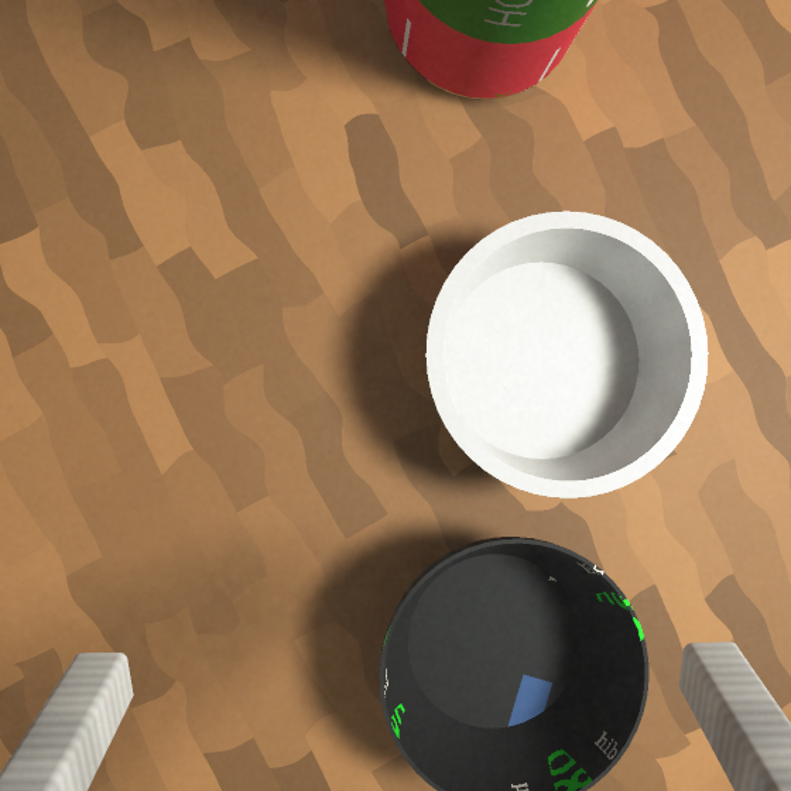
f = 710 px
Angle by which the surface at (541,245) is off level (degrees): 81
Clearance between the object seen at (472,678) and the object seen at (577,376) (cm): 1
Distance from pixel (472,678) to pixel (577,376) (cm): 9
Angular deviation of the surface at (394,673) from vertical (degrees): 20
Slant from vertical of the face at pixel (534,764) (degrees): 18
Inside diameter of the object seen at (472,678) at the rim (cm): 6
